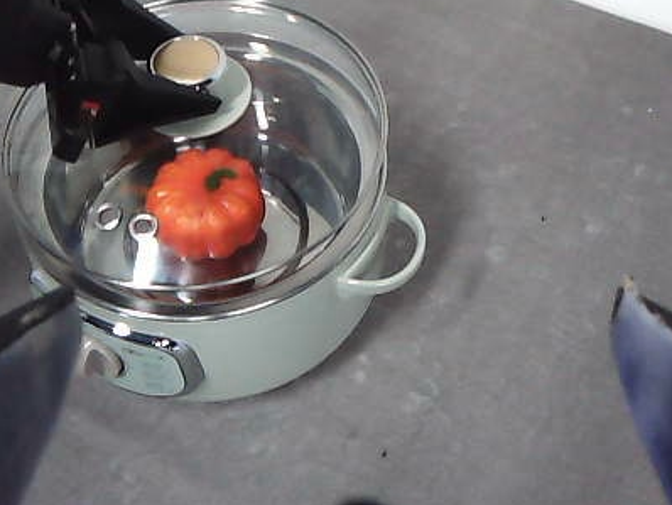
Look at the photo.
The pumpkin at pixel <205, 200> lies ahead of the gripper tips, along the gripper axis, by 35 centimetres.
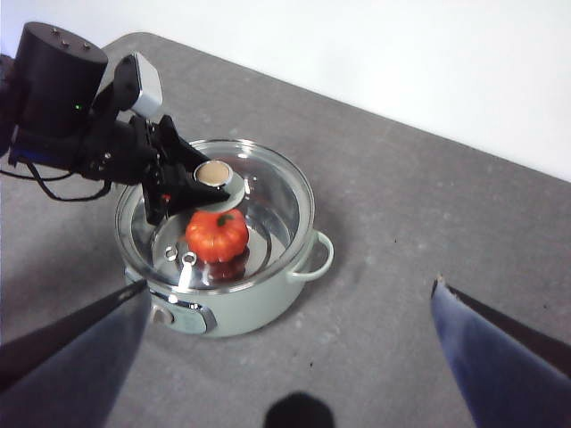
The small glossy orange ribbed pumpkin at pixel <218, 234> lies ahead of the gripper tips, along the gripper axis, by 34 centimetres.
